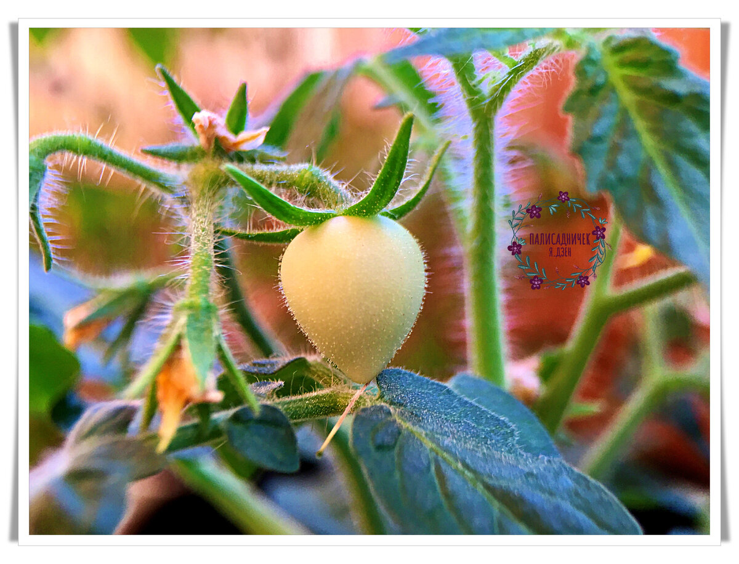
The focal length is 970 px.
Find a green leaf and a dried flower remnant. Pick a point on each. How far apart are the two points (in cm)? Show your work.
Green leaf: at (472, 467), depth: about 11.1 cm
Dried flower remnant: at (178, 393), depth: about 9.4 cm
Gap across the image: about 3.2 cm
Depth gap = 11.1 - 9.4 = 1.7 cm
Distance = sqrt(gap across the image^2 + depth gap^2) = sqrt(3.2^2 + 1.7^2) = 3.6 cm
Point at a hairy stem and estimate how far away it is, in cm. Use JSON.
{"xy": [483, 239], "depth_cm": 13.1}
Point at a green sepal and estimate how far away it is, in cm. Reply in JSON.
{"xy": [277, 202], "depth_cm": 10.0}
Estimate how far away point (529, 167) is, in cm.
14.3
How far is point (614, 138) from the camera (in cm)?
11.5
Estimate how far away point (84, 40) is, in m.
0.134
